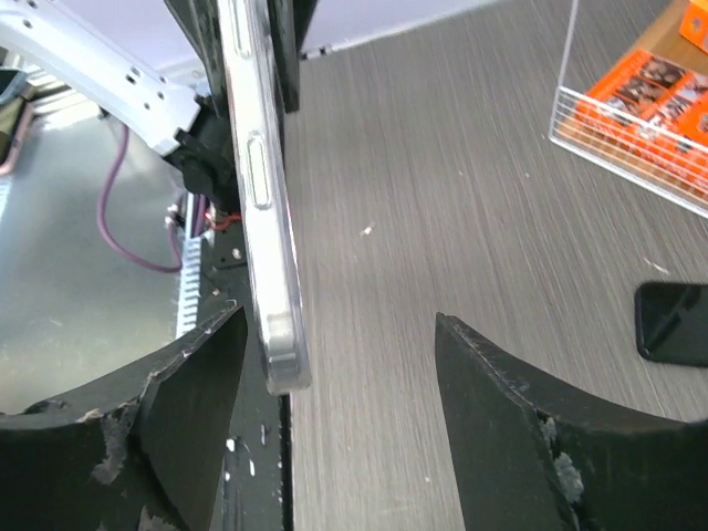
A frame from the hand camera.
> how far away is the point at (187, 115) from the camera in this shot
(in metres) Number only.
0.481
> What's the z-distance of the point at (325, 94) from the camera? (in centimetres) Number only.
67.4
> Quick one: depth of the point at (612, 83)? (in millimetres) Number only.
514
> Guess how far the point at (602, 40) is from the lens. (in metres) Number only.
0.588
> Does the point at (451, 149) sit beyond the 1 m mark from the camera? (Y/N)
N
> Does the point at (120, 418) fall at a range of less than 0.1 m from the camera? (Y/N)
Y
